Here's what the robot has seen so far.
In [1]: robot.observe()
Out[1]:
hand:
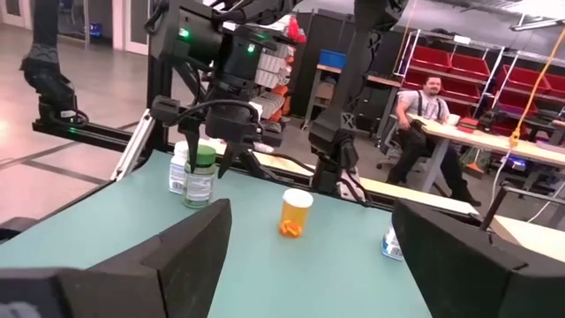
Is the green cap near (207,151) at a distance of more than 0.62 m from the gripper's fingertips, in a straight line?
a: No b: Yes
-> a: No
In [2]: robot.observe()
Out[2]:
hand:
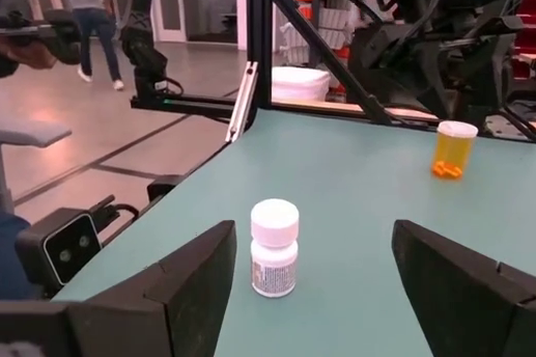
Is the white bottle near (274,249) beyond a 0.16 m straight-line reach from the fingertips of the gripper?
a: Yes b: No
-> b: No
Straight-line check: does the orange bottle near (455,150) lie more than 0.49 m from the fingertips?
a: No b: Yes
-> a: No
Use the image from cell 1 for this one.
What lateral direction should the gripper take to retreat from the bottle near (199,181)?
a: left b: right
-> b: right
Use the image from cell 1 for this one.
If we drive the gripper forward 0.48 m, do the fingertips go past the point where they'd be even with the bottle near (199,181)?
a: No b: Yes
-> b: Yes
